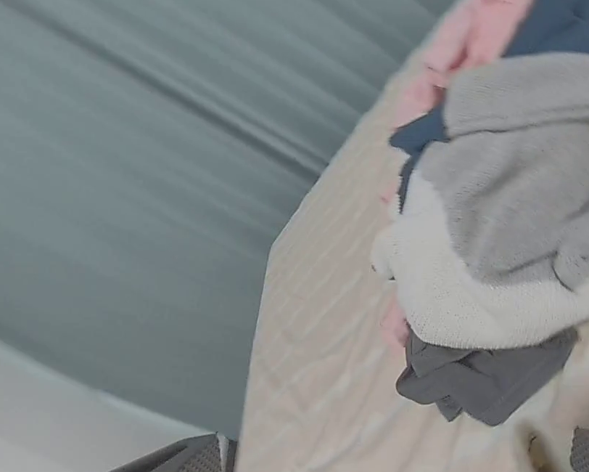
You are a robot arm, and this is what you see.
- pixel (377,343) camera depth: 15.3 in.
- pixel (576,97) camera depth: 6.6 in.
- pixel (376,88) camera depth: 45.5 in.
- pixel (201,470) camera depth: 3.4 in.
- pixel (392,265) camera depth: 10.5 in.
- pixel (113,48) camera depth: 43.7 in.
